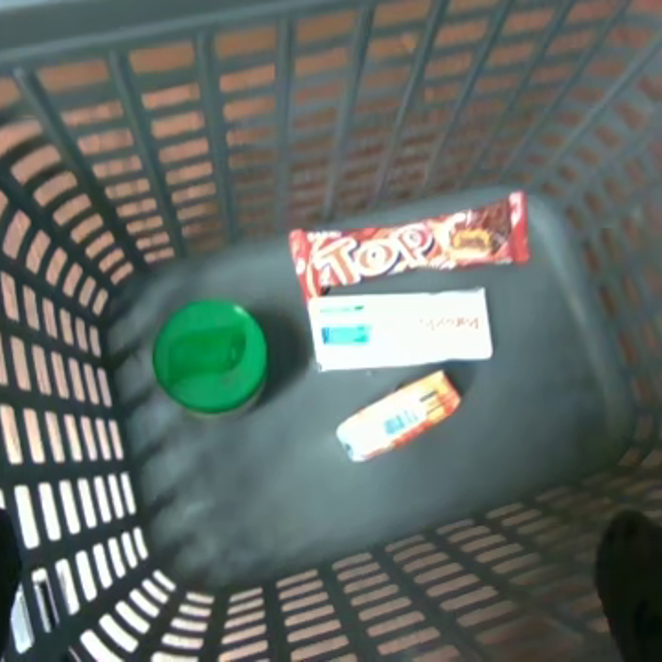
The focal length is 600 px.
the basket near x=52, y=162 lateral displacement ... 12.3 cm to the left.
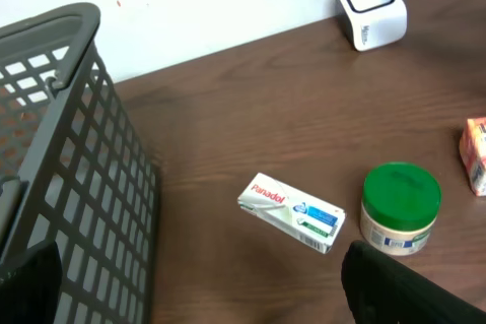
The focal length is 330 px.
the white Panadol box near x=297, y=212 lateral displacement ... 11.2 cm to the right.
